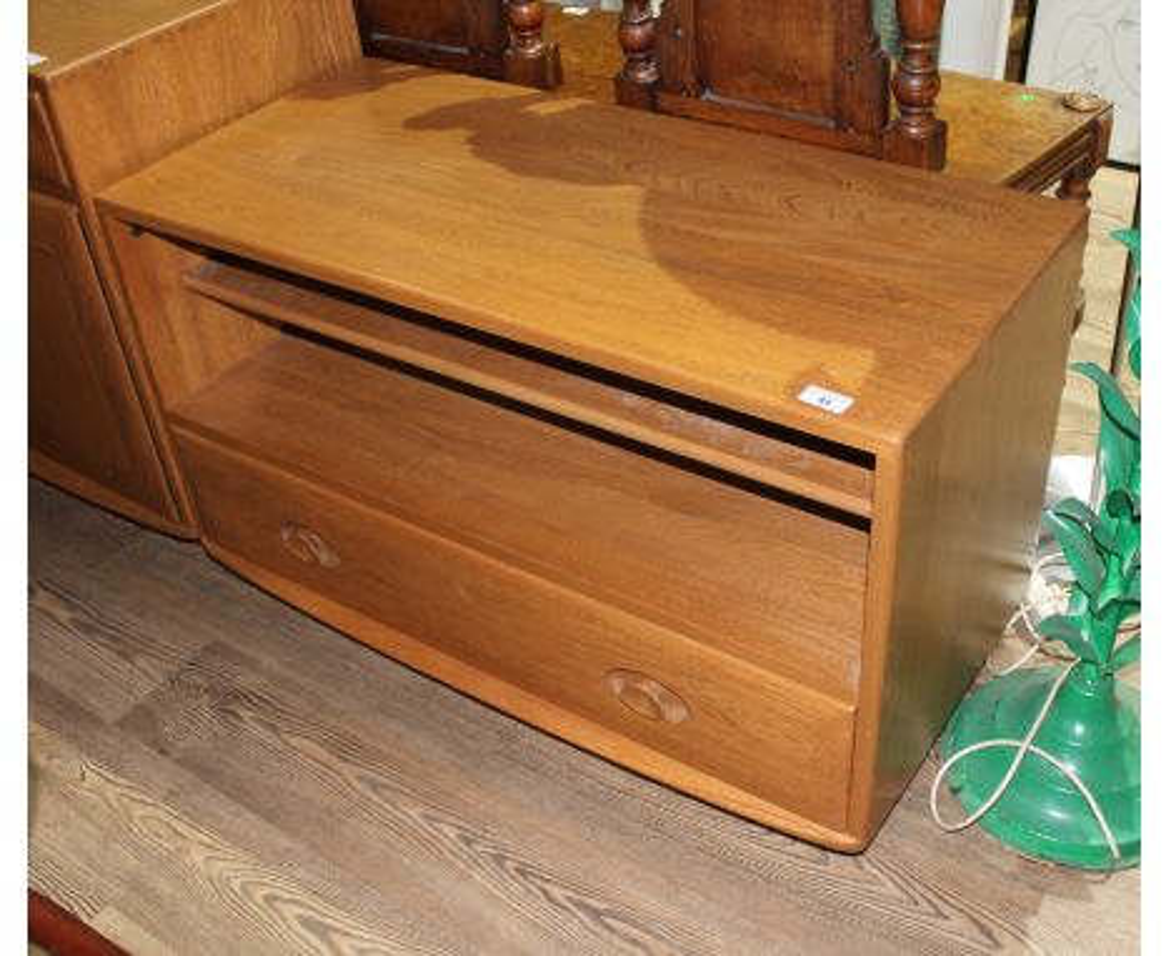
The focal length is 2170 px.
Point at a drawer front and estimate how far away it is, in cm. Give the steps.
Location: (534, 636)
Opposite edges: (183, 456), (844, 777)
Size in the image = sqrt((844 - 183)^2 + (777 - 456)^2) = 735 px
True size: about 79.0 cm
Depth = focal length * true size / size in the image = 2170 * 79.0 / 735 = 233.2 cm
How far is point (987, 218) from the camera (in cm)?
220.6
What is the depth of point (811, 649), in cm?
215.4
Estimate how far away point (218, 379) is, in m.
2.63
